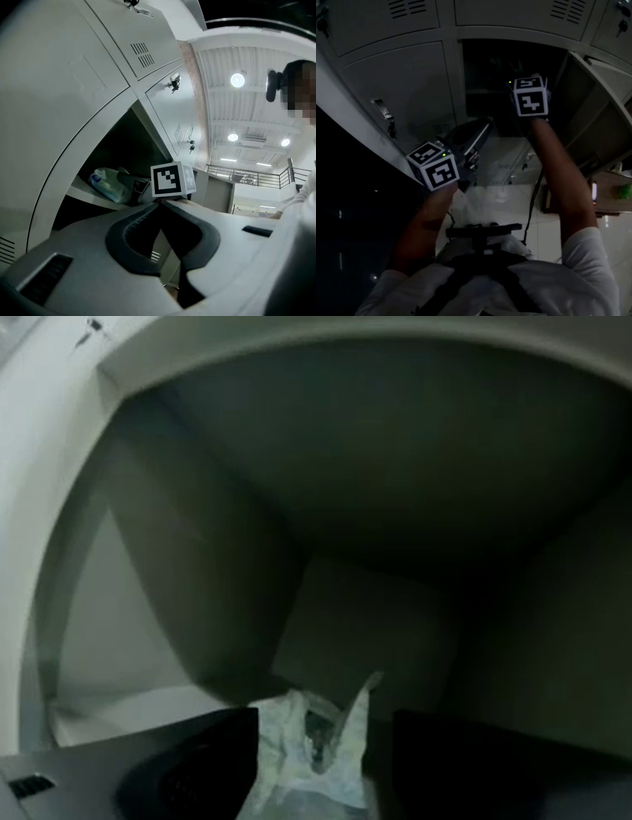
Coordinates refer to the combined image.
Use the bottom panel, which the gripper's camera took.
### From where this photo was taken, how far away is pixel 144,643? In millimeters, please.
Pixel 144,643 sits about 198 millimeters away.

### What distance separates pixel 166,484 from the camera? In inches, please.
Close to 7 inches.

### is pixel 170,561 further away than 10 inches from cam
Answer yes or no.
No

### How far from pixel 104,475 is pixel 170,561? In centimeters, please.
Somewhere around 9 centimeters.

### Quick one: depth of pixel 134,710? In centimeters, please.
Around 17 centimeters.

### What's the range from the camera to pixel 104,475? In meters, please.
Somewhere near 0.13 meters.

